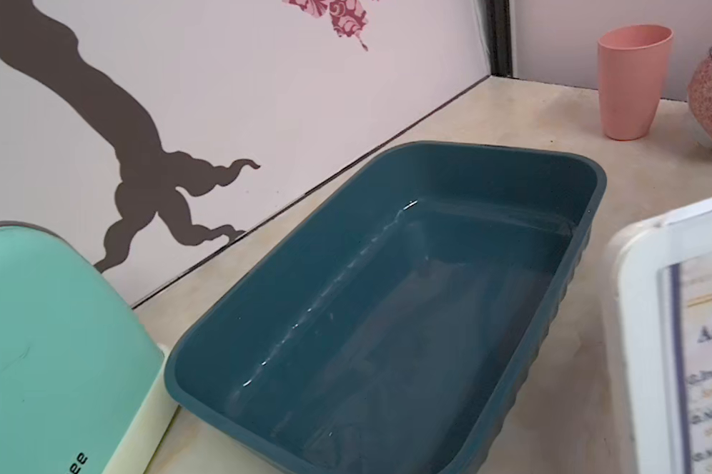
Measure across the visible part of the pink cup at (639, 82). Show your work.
True span ~ 7.3 cm
Opposite edges: (598, 82), (663, 82)
Apparent span = 663 - 598 = 65 px
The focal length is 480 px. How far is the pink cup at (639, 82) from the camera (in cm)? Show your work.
Depth = focal length * true span / apparent span = 480 * 7.3 / 65 = 53.9 cm
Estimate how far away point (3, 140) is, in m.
0.444
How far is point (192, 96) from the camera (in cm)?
54.7
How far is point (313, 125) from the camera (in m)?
0.666
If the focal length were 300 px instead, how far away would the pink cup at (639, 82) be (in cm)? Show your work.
Depth = focal length * true span / apparent span = 300 * 7.3 / 65 = 33.7 cm
